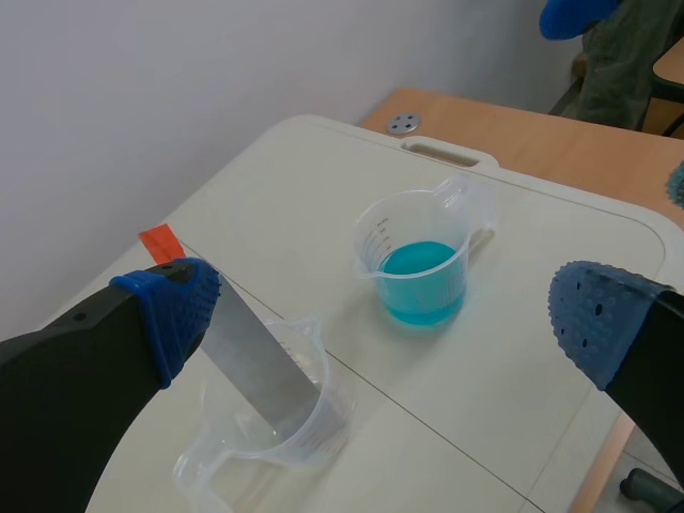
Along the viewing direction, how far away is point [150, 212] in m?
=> 0.706
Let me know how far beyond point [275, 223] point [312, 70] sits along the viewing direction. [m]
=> 0.322
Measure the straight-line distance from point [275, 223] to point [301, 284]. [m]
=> 0.107
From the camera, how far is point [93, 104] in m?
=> 0.586
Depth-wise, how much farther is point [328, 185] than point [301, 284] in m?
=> 0.086
